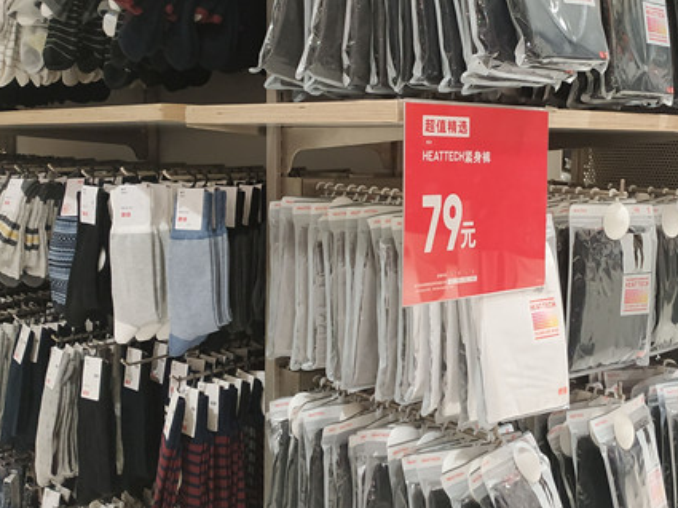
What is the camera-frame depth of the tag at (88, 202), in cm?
157.2
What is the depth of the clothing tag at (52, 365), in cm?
172.0
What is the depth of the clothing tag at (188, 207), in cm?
138.8
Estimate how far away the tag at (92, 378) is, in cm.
162.0
